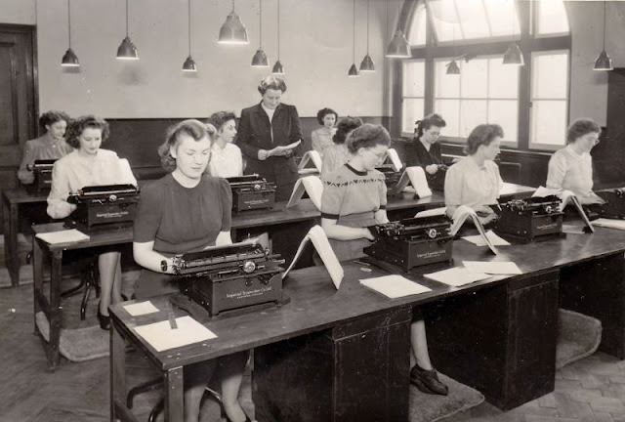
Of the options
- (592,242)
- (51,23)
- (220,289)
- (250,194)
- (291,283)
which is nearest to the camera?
(220,289)

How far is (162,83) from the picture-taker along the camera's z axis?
9281 millimetres

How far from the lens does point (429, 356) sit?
3996 mm

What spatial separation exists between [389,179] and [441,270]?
2.54 meters

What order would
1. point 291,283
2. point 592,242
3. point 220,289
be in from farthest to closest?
point 592,242
point 291,283
point 220,289

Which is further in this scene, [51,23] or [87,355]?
[51,23]

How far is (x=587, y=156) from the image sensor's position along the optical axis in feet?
18.4

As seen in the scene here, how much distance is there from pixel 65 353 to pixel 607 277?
11.4 ft

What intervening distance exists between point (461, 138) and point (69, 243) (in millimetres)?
7061

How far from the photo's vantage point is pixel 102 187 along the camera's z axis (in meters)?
4.30

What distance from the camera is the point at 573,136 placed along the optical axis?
5.43m

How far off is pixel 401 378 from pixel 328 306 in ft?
1.72

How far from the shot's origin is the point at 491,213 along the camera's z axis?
14.6 feet

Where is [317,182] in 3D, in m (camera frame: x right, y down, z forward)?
(0.04, -0.21, 4.98)

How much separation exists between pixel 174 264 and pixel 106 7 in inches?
282

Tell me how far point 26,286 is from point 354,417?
4089 millimetres

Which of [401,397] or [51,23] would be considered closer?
[401,397]

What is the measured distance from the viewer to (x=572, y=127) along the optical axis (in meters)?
5.46

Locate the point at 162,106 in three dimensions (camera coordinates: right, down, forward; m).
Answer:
(-2.09, -1.45, 9.32)

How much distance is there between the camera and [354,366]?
2.82 m

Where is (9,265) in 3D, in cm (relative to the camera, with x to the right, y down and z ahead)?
(-273, 49, 601)

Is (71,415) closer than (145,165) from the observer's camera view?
Yes

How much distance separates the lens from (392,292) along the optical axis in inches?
118
